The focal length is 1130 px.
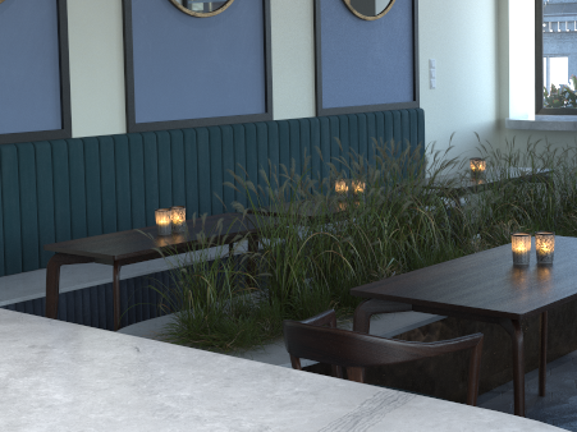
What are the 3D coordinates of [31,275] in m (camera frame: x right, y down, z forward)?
(-1.37, 0.31, 6.13)

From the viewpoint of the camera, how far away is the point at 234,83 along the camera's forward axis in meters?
7.45

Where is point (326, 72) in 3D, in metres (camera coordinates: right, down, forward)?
(0.28, -1.04, 8.17)

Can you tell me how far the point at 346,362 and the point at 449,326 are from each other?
174cm

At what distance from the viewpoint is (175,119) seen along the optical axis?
7.07 meters

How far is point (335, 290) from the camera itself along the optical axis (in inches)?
194

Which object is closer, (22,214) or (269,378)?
(269,378)

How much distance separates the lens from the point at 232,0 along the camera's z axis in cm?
733

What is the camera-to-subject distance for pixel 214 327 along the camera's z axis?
14.8 ft

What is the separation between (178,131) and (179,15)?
720 mm

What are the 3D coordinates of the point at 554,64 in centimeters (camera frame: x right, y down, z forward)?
(242, -138, 1020)

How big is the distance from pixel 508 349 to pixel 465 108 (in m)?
4.50

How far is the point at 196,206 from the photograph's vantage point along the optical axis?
23.5 feet

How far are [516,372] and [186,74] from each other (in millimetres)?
3956

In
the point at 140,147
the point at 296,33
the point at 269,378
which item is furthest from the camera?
the point at 296,33

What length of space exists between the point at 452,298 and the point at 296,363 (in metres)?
0.67

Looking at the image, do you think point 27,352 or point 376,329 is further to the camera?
point 376,329

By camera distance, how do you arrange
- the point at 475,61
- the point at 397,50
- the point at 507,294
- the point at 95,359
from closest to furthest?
the point at 95,359 → the point at 507,294 → the point at 397,50 → the point at 475,61

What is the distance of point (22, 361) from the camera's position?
75.2 inches

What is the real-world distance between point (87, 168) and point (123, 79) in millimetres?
611

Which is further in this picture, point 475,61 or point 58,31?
point 475,61

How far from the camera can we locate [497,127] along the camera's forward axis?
1006 centimetres

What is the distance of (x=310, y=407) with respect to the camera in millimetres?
1621
